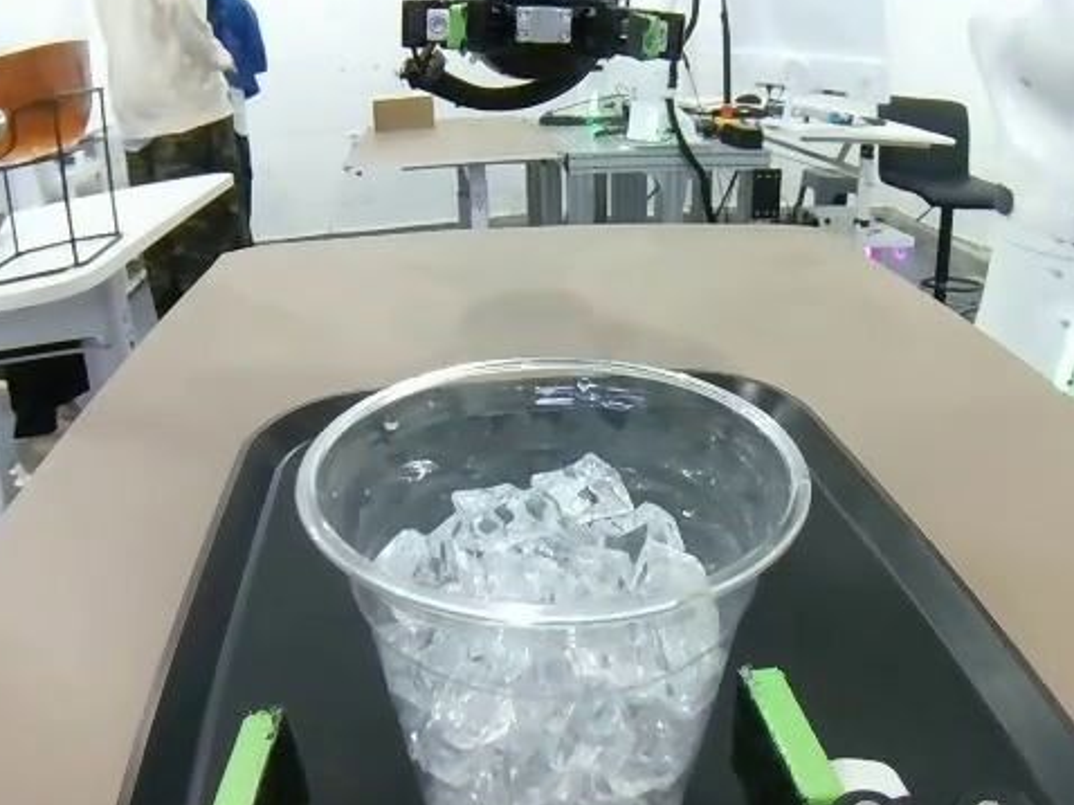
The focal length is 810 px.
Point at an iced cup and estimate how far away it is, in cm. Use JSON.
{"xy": [556, 713], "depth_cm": 13.2}
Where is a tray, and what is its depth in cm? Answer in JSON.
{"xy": [904, 673], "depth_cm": 23.9}
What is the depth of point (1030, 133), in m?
0.568
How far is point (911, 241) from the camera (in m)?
2.426
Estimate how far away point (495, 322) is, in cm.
49.7
